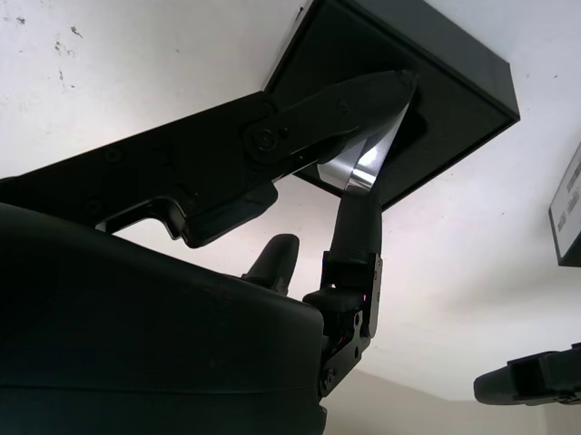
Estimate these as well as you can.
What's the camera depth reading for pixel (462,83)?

0.122 m

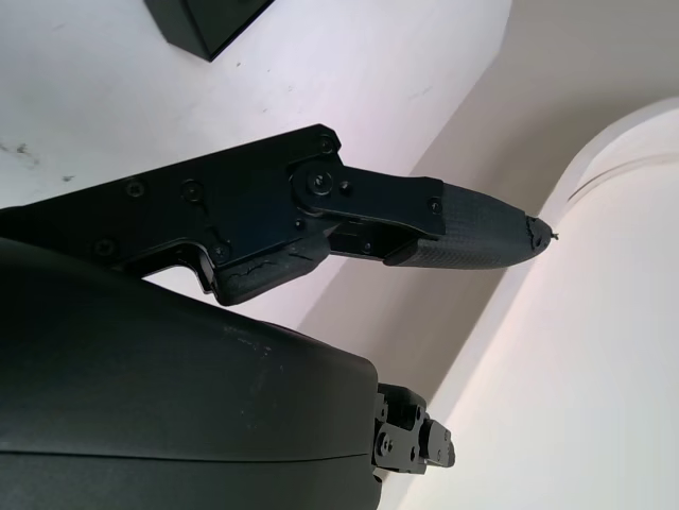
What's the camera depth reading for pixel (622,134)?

0.858 m

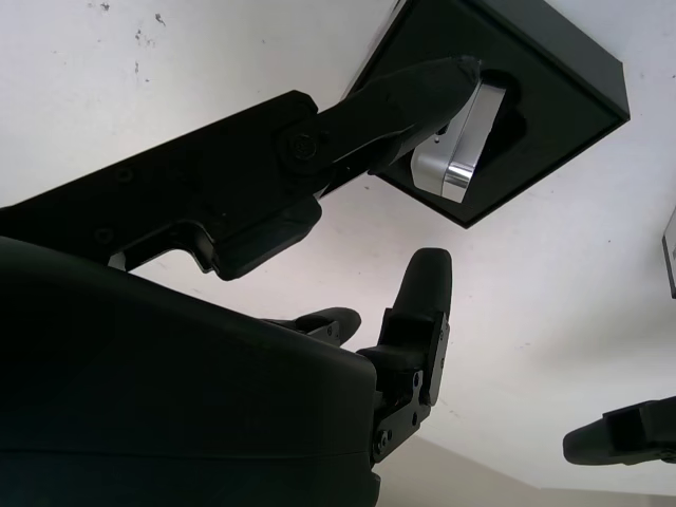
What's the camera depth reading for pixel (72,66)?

0.250 m

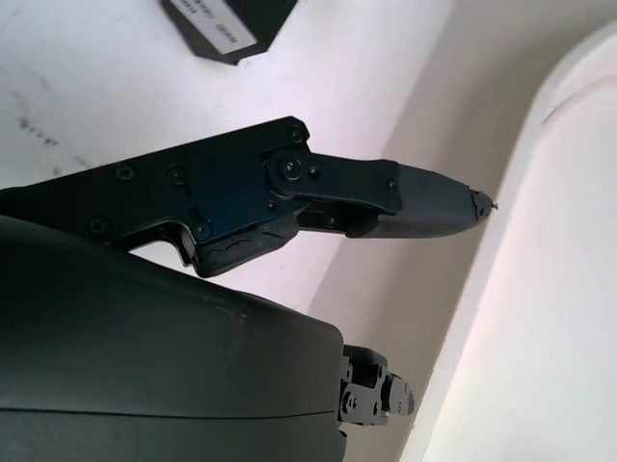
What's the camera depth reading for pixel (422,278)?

0.900 m

